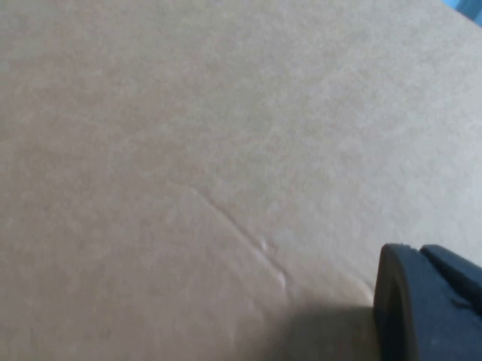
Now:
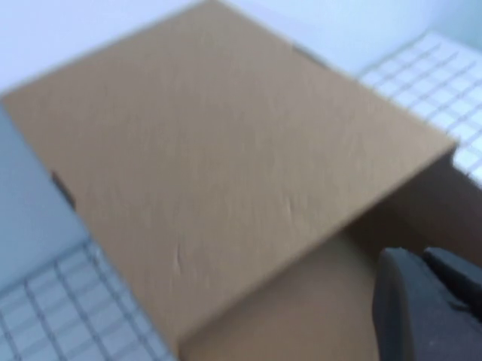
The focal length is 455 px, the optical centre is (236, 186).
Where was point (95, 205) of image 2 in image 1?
out of view
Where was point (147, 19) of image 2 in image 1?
out of view
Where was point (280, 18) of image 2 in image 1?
out of view
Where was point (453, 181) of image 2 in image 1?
out of view
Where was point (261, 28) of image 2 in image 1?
out of view
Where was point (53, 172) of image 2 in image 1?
out of view
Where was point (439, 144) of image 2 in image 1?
out of view
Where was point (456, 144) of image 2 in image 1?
out of view
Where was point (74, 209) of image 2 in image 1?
out of view
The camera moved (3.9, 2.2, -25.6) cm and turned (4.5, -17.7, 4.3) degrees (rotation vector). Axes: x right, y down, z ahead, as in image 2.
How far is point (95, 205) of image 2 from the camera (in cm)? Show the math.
Match in image 1: out of view, so can't triangulate
Depth ≈ 36.0 cm
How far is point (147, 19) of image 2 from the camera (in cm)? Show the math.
Match in image 1: out of view, so can't triangulate
Depth ≈ 50.8 cm
